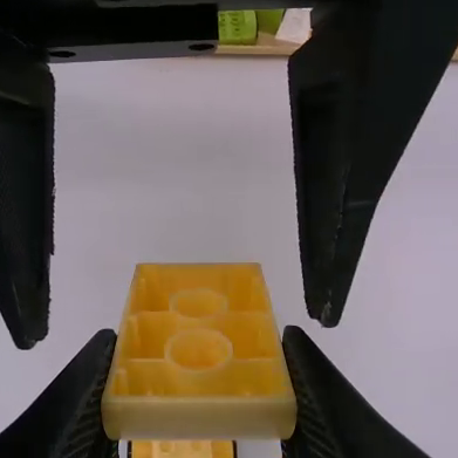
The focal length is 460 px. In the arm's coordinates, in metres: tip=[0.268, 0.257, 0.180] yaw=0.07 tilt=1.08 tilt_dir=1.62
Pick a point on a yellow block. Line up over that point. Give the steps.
Yellow block: at (224, 376)
Where the gripper would land: (201, 354)
Offset right in the image ≈ 0.004 m
Offset up in the image ≈ -0.007 m
Image right, in the arm's axes = (cos(yaw), sin(yaw)) = (cos(0.07), sin(0.07)) = (0.998, 0.070)
Image up, in the arm's axes = (-sin(yaw), cos(yaw)) = (-0.070, 0.998)
Move = offset right * image right + offset up * image up = 0.004 * (0.998, 0.070) + (-0.007) * (-0.070, 0.998) = (0.004, -0.007) m
New position = tip + move = (0.268, 0.257) + (0.004, -0.007) = (0.272, 0.250) m
Distance to move = sqrt(0.004^2 + (-0.007)^2) = 0.008 m
Lined up before moving (within 0.02 m)? 0.008 < 0.02, so yes
